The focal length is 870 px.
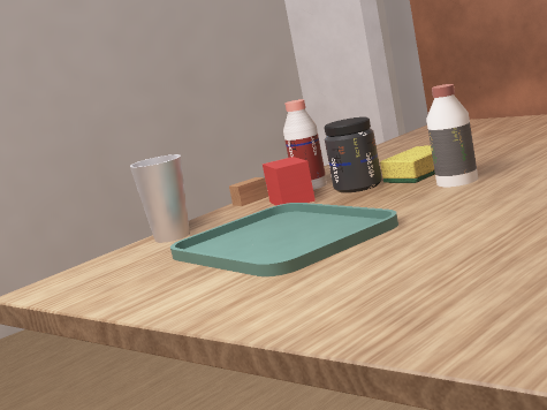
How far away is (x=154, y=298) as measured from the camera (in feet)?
3.11

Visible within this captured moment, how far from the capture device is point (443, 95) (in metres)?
1.17

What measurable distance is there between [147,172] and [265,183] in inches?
9.54

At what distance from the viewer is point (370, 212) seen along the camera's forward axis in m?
1.09

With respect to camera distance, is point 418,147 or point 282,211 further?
point 418,147

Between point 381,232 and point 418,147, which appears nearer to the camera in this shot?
point 381,232

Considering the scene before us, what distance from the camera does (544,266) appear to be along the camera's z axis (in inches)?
31.54

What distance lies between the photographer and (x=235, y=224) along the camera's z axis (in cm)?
117.1

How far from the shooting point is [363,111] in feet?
8.33

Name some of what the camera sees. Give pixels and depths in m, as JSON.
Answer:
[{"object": "tray", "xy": [283, 237], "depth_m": 1.080}, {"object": "cup", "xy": [162, 196], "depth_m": 1.173}, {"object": "block", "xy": [249, 191], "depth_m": 1.333}]

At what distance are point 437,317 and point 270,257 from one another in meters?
0.31

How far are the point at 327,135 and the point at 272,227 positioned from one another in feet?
0.64

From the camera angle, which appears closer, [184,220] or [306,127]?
[184,220]

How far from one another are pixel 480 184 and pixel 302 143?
0.968 feet

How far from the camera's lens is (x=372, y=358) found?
2.223 feet

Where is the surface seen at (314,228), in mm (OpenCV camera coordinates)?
(52, 30, 1094)

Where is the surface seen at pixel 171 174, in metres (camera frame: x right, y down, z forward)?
(-0.137, -0.041, 1.171)

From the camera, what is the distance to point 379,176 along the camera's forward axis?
127.4 centimetres
